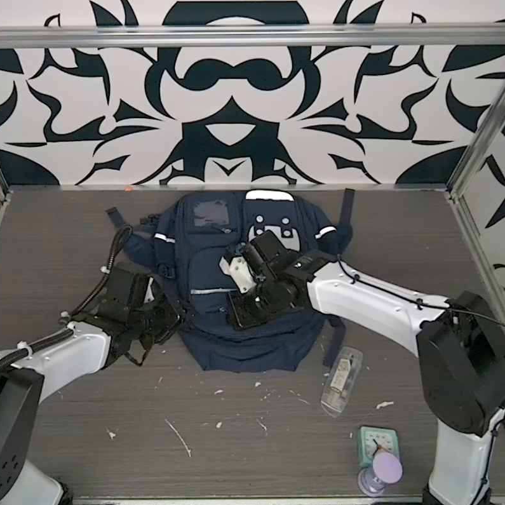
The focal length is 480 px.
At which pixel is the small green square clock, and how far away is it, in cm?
(373, 440), 82.8 cm
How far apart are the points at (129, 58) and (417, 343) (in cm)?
80.6
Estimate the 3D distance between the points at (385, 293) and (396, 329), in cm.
4.5
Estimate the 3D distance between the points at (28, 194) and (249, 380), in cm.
73.9
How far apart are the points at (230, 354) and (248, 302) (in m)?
0.129
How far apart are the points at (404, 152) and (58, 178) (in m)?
0.891
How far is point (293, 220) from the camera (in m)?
1.078
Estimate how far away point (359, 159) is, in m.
1.237
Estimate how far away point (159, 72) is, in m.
1.043
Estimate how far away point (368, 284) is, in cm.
61.1
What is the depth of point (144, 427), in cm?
86.3
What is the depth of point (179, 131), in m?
1.161
